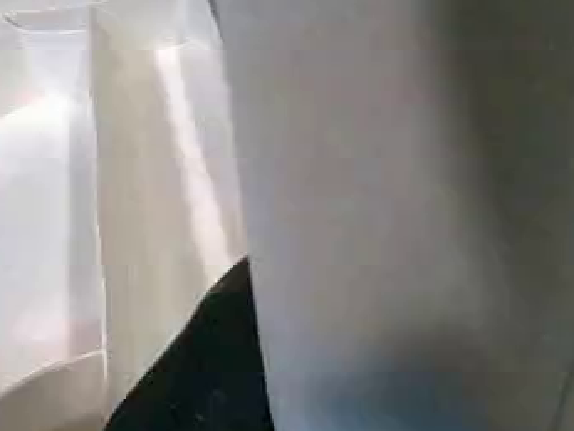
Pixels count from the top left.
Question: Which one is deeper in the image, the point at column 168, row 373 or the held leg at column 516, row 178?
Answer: the point at column 168, row 373

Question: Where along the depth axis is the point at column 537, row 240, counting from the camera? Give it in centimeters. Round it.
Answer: 5 cm

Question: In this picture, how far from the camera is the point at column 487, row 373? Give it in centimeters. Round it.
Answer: 5 cm

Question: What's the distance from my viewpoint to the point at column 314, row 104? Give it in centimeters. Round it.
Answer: 5 cm

